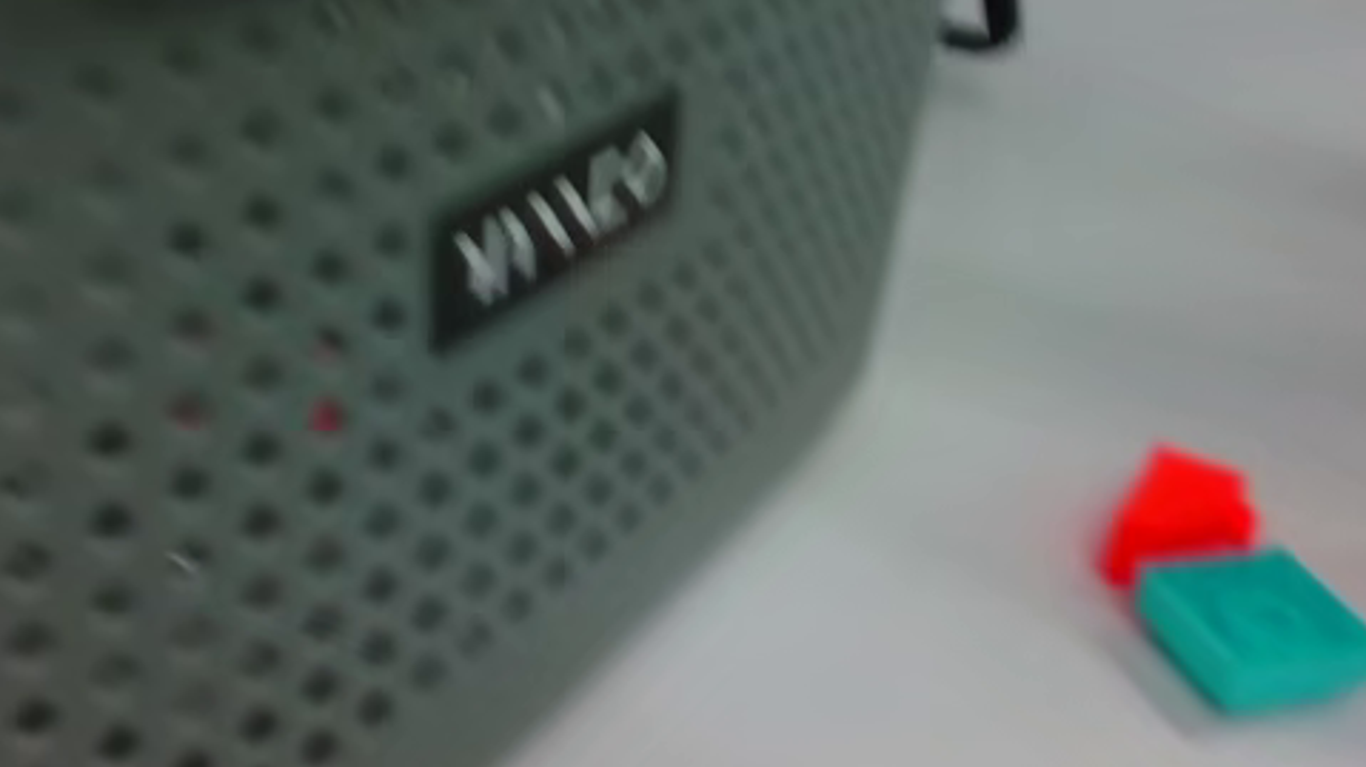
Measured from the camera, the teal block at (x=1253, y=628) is 315 mm away.
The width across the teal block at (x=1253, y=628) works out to 35 mm.
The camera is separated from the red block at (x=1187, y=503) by 346 mm.
